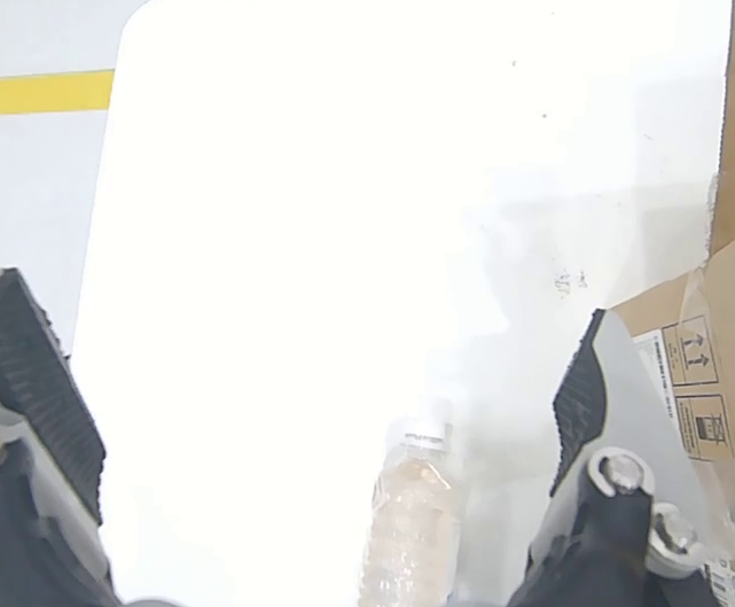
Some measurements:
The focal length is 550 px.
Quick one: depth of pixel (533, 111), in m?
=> approx. 0.465 metres
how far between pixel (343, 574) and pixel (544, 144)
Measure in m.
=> approx. 0.373 metres
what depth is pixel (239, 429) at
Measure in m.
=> approx. 0.432 metres
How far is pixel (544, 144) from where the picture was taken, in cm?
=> approx. 46.0 centimetres
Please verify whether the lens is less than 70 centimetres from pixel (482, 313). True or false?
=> true
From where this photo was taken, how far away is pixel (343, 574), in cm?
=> approx. 40.8 centimetres
